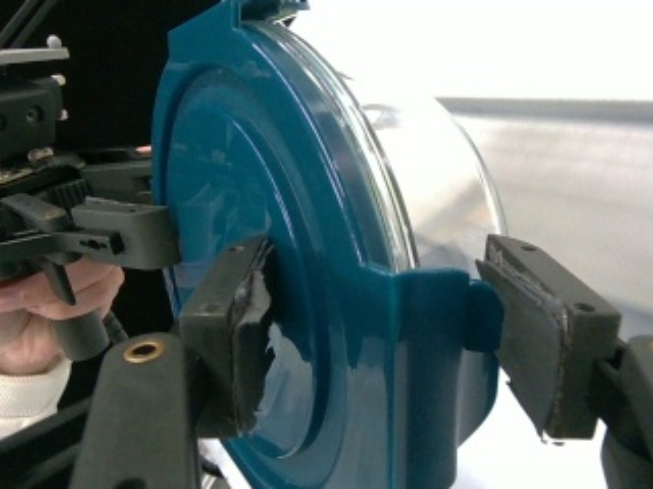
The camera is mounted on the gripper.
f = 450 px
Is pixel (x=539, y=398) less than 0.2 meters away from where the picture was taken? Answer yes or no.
yes
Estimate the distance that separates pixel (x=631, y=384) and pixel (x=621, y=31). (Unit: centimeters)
42.4 centimeters
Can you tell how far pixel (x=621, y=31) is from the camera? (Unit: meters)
0.369 meters
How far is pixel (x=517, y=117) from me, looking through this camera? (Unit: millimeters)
409 millimeters
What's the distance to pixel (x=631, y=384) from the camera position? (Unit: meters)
0.060 meters
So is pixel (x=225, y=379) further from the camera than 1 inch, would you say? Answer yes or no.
yes
